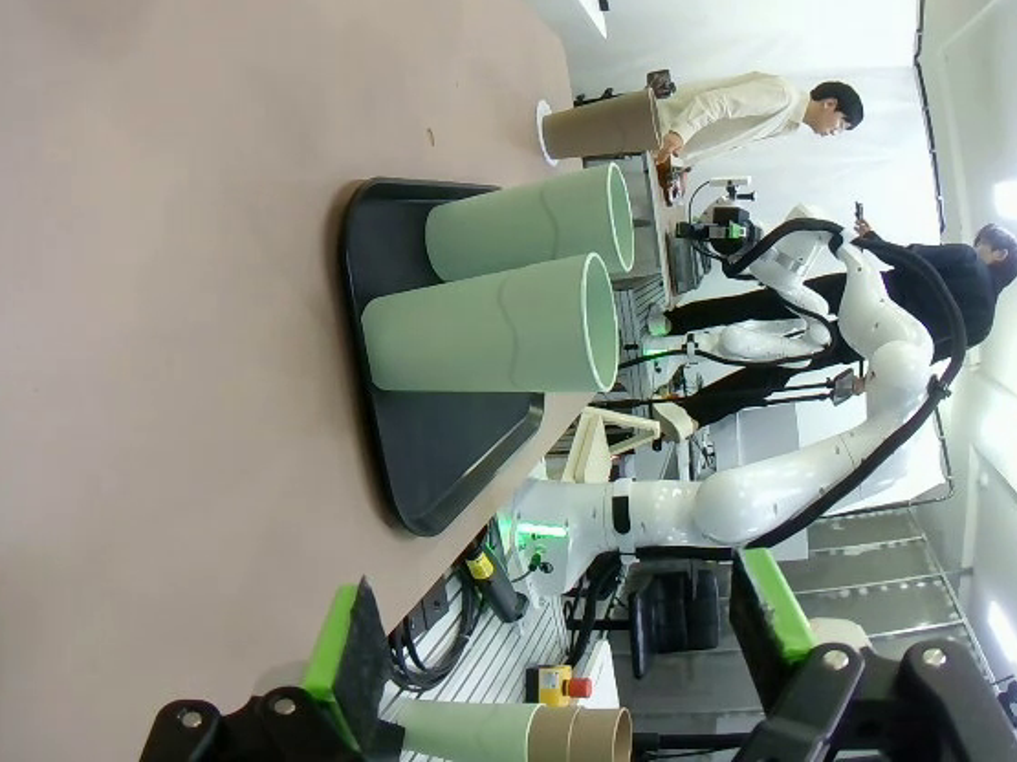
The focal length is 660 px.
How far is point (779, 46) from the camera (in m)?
3.497
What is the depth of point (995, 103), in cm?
315.1
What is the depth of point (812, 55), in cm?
352.0
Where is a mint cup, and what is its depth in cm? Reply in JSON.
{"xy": [526, 330], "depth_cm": 36.9}
